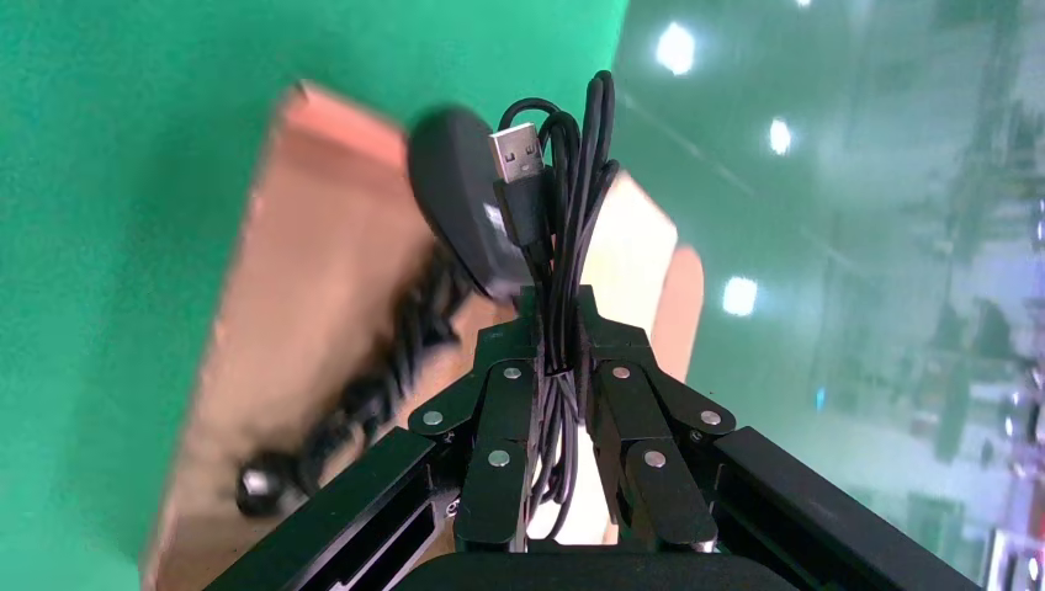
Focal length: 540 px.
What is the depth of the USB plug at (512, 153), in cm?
13.5
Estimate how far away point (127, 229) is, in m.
0.250
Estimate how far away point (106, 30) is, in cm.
24.0
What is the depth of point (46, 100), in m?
0.229
